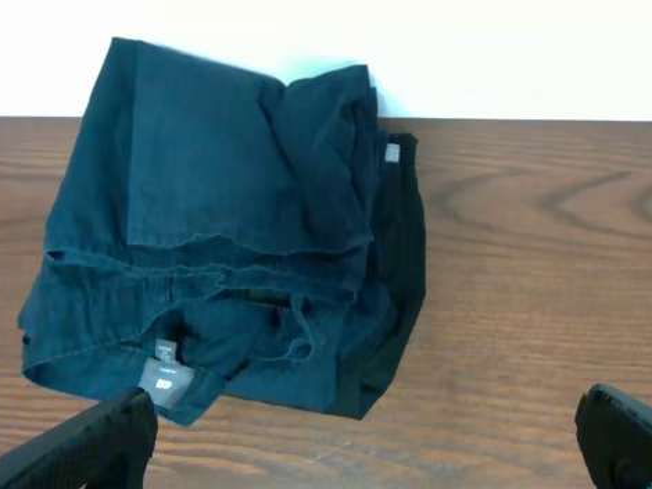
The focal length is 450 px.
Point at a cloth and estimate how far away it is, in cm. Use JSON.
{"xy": [236, 235], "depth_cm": 31.8}
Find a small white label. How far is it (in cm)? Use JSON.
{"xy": [394, 150], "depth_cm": 41.5}
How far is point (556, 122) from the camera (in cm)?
49.2
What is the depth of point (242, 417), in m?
0.387
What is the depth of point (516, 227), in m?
0.449
